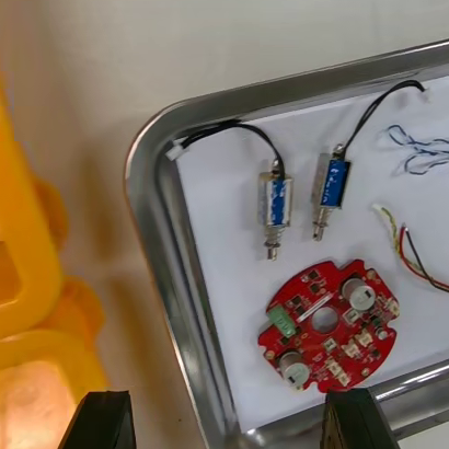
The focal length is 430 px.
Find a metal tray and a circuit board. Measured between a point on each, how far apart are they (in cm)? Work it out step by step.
Metal tray: pixel (182, 300), depth ≈ 23.2 cm
Circuit board: pixel (331, 341), depth ≈ 28.1 cm
Gap across the image ≈ 9.9 cm
Depth gap = 28.1 − 23.2 = 4.9 cm
Total distance = √(gap across the image² + depth gap²) = √(9.9² + 4.9²) = 11.0 cm
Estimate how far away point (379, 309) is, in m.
0.281
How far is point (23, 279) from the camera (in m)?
0.170
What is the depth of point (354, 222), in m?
0.271
